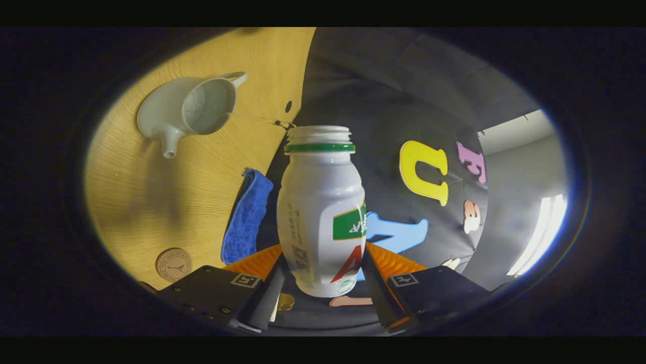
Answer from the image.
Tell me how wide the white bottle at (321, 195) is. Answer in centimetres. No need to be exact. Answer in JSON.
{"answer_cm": 5}
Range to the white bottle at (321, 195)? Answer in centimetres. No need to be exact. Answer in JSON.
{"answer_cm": 8}
